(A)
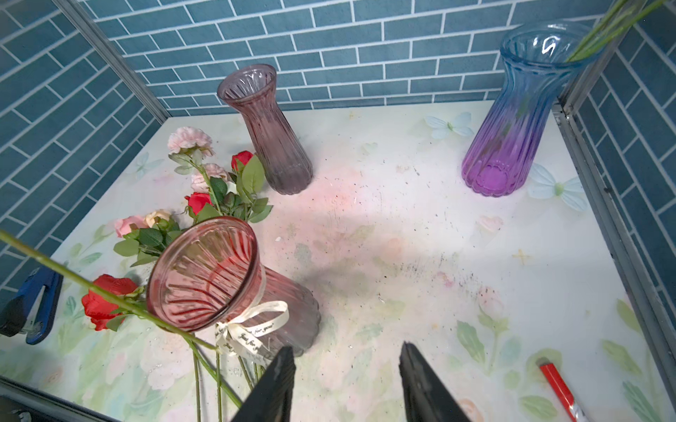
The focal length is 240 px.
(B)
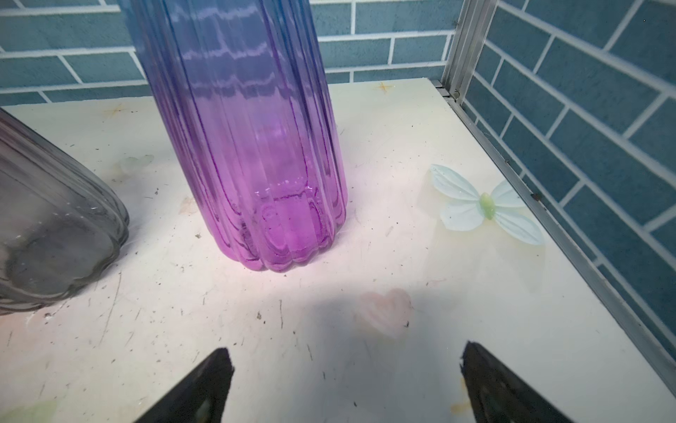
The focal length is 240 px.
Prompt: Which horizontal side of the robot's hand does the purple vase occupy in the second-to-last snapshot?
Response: right

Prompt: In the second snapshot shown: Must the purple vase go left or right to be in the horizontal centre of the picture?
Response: right

